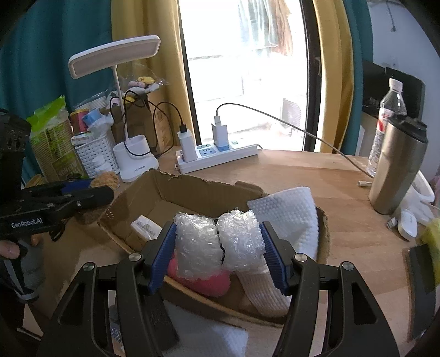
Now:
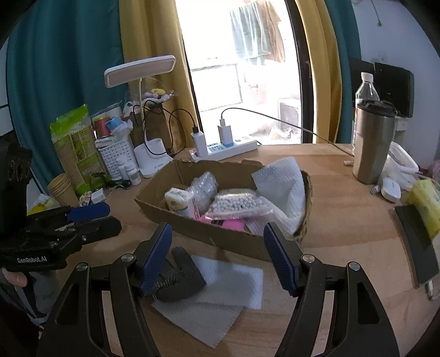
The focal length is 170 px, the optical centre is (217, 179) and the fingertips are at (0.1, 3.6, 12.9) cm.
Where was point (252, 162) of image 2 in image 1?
[249, 187]
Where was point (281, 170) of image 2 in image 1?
[289, 204]
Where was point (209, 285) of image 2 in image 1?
[183, 341]
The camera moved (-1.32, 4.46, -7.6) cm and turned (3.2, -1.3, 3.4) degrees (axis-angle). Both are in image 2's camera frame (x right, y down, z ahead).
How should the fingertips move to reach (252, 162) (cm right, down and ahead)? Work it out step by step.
Same point in image 1: (249, 187)
Lens distortion: small
Corrected for the turn = (249, 187) rotated by (-3.2, 1.3, -3.4) degrees = (254, 195)
Shift in y = 195 - 162 = 33 px
Pixels from centre = 195 - 179 = 16 px
Depth = (focal length × move down - pixels from centre × move ahead) / shift = (170 × 4.46 - 16 × (-7.6)) / 33 = (758.2 - (-121.6)) / 33 = 879.8 / 33 = 26.7 cm
Right of the camera = (x - centre x) × depth / focal length = (252 - 217) × 26.7 / 170 = 5.5 cm
Down from the camera = (y - centre y) × depth / focal length = (162 - 179) × 26.7 / 170 = -2.7 cm
From the fingertips = (right, down, depth) - fingertips = (5.5, -2.7, 26.7) - (0.1, 3.6, 12.9) = (5.4, -6.3, 13.8) cm
Is that point where the fingertips would close? no
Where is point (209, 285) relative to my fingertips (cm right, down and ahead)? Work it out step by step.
Same point in image 1: (183, 341)
Lens distortion: too large to triangulate
Depth ≈ 18.3 cm
Right of the camera ≈ -1.0 cm
Down from the camera ≈ 13.3 cm
From the fingertips = (right, down, depth) - fingertips = (-1.0, 13.3, 18.3) - (0.1, 3.6, 12.9) = (-1.1, 9.7, 5.4) cm
Is that point where the fingertips would close? no
